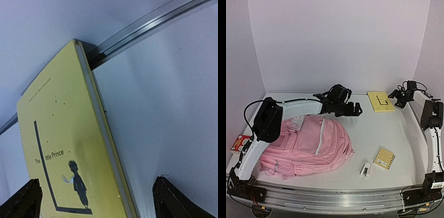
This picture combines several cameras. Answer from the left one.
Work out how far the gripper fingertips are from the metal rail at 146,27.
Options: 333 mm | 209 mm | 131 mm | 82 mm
131 mm
